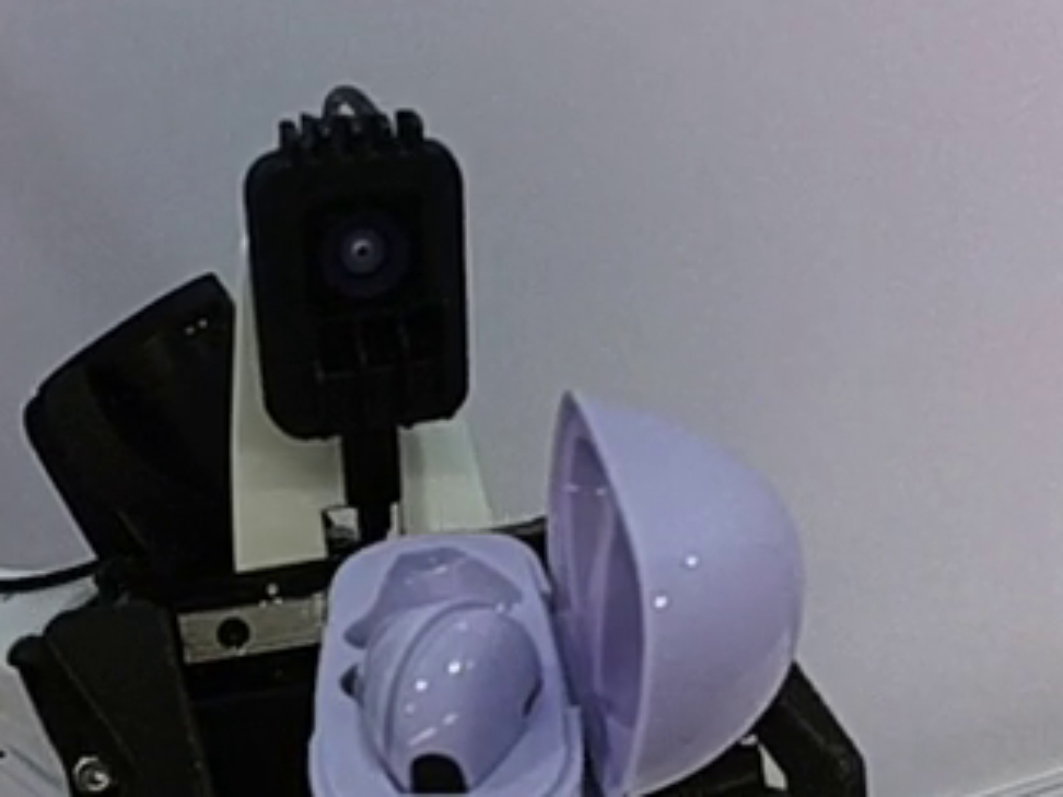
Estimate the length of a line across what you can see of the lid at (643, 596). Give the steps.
True size ≈ 2.0 cm
Opposite edges: (556, 596), (802, 596)
Size in the image = 802 - 556 = 246 px
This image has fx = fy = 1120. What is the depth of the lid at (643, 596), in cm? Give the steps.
Distance from the camera = focal length × true size / size in the image = 1120 × 2.0 / 246 = 9.1 cm
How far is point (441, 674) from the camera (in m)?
0.08
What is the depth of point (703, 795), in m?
0.17
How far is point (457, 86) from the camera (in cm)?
50.7
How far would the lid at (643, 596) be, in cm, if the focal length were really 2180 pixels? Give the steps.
Distance from the camera = focal length × true size / size in the image = 2180 × 2.0 / 246 = 17.7 cm
